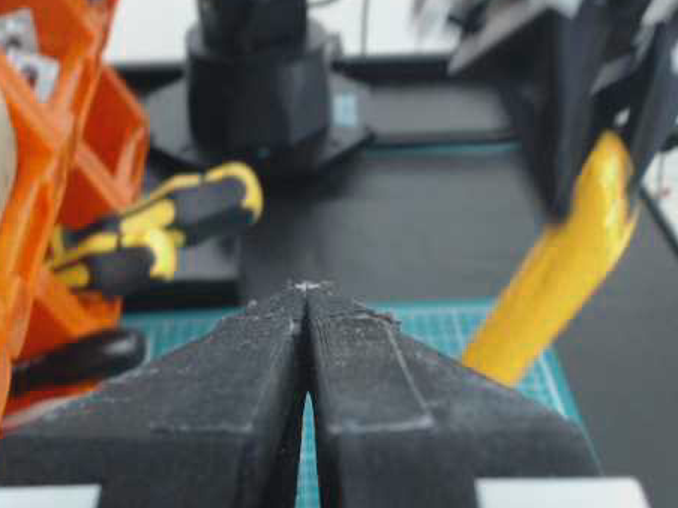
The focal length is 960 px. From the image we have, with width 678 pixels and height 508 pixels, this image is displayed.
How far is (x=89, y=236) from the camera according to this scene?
43.6 cm

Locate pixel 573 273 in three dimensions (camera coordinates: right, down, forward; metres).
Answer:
(0.085, 0.007, 0.345)

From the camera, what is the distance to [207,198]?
44.4cm

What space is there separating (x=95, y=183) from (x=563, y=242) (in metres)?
0.27

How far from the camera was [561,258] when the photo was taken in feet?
1.13

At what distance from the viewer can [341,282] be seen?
64.1cm

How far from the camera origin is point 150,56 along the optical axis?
89.5cm

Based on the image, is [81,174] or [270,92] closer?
[81,174]

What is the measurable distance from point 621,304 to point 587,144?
31.4cm

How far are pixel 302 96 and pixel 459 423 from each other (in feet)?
2.24

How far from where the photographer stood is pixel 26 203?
363 millimetres

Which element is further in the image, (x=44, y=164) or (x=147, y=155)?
(x=147, y=155)

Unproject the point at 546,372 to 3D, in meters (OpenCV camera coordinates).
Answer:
(0.124, 0.071, 0.569)

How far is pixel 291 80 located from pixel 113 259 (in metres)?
0.32

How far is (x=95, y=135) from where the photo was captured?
1.982 feet

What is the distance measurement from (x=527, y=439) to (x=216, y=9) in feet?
2.15

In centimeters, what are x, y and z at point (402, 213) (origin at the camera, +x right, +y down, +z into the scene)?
(4.8, -3.0, 71.4)

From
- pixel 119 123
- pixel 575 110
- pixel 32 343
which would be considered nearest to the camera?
pixel 575 110

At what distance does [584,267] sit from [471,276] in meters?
0.31

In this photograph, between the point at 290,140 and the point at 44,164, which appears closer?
the point at 44,164

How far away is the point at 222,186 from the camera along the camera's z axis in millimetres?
449

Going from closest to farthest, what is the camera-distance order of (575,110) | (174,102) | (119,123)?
(575,110) → (119,123) → (174,102)

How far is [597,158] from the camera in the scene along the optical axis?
0.34m
